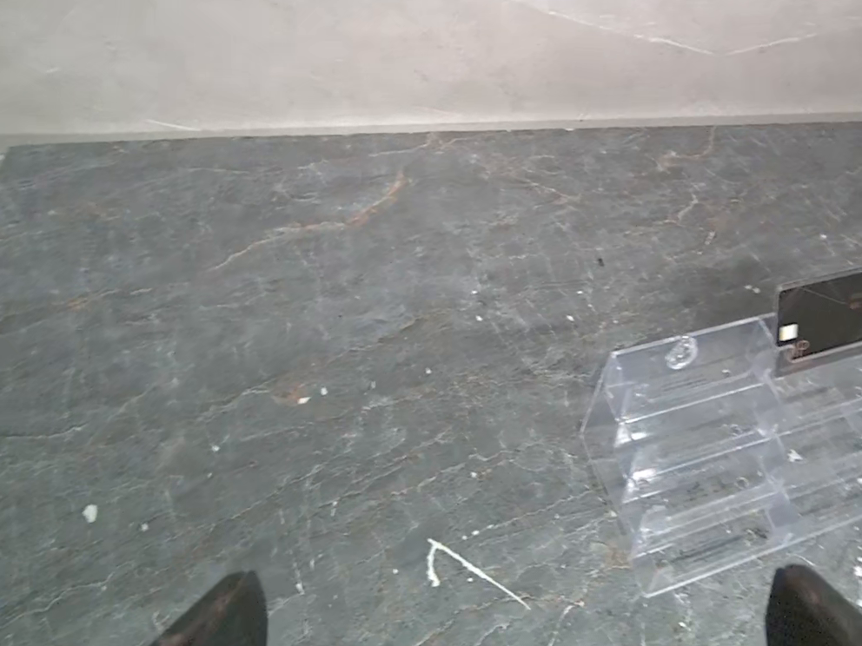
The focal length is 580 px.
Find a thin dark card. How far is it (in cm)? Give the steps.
Position in the image: (829, 312)
Endpoints: (825, 277), (843, 346)
Apparent size = √((843 − 825)² + (346 − 277)²) = 71 px
True size ≈ 4.5 cm
Distance = focal length × true size / apparent size = 580 × 4.5 / 71 = 36.8 cm
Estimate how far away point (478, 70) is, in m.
0.581
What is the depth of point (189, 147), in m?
0.534
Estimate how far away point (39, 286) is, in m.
0.431
